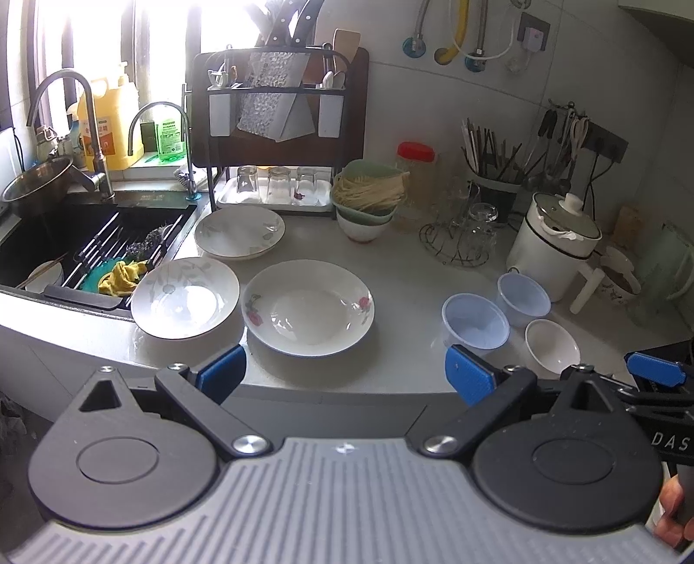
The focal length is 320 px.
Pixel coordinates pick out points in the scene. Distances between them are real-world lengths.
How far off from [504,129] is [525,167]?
124 mm

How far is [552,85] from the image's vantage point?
651 mm

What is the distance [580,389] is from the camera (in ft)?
0.260

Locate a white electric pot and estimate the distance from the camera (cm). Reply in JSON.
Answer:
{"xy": [555, 243], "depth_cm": 53.1}

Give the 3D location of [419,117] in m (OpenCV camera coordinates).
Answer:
(0.183, -0.390, 0.738)

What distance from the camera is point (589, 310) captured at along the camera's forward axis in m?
0.611

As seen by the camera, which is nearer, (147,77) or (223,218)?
(223,218)

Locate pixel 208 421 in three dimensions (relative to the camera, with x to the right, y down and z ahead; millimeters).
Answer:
(-32, 34, 66)

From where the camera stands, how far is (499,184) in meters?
0.731

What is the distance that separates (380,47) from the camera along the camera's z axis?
0.627 metres

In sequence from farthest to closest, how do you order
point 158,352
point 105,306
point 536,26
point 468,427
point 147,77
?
point 147,77 → point 536,26 → point 105,306 → point 158,352 → point 468,427

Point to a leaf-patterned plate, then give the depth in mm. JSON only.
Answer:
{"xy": [185, 296], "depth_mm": 512}

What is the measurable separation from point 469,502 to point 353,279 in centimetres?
50.4

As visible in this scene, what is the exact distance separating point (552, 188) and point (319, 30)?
71.4 cm

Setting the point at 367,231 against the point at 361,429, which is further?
the point at 367,231

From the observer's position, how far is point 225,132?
60.0cm

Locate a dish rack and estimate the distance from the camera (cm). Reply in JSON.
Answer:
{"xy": [289, 90], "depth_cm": 55.3}

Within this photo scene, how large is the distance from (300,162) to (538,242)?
1.734 feet

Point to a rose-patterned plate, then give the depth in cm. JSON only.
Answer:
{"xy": [308, 307], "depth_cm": 52.6}

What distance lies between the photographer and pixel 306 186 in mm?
753

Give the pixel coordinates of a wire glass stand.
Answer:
[462, 238]

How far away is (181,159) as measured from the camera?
84.0cm

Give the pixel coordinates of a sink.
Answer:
(87, 243)
